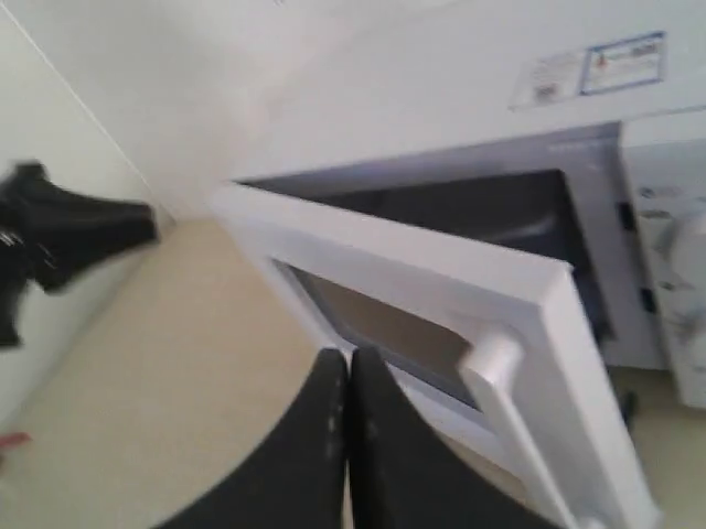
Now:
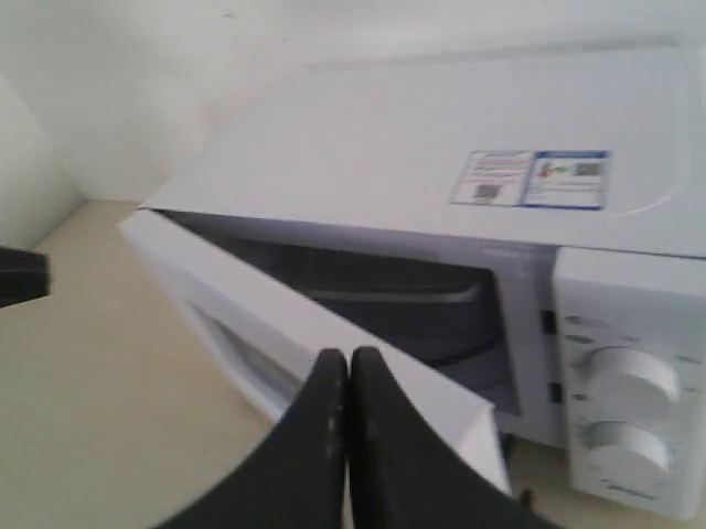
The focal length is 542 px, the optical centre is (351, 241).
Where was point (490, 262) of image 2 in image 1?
[557, 161]
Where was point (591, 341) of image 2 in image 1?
[668, 215]
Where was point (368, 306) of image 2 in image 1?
hidden
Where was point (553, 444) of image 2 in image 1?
[656, 366]
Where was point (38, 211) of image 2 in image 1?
hidden
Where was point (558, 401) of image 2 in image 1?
[652, 309]
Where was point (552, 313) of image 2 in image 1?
[628, 206]
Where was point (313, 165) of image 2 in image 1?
[371, 117]
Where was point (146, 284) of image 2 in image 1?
[235, 282]
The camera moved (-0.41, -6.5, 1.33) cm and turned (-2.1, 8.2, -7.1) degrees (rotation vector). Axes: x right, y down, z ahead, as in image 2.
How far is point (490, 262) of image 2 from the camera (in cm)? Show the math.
Same point in image 1: (557, 161)
Lens distortion: small
Corrected for the turn = (557, 161) rotated by (2.1, -8.2, 7.1) degrees = (482, 165)
Disparity in y = 165 - 262 = -97 px
Pixels from centre = 165 - 241 = -76 px
Depth = (focal length * move down - pixels from centre * move ahead) / disparity = (542 * (-6.5) - (-76) * 1.33) / (-97) = (-3523 - (-101.08)) / (-97) = -3421.92 / (-97) = 35.3 cm
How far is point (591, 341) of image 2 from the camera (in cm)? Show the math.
Same point in image 1: (668, 215)
Lens distortion: small
Corrected for the turn = (668, 215) rotated by (2.1, -8.2, 7.1) degrees = (574, 230)
Disparity in y = 230 - 341 = -111 px
Pixels from centre = 230 - 241 = -11 px
Depth = (focal length * move down - pixels from centre * move ahead) / disparity = (542 * (-6.5) - (-11) * 1.33) / (-111) = (-3523 - (-14.63)) / (-111) = -3508.37 / (-111) = 31.6 cm
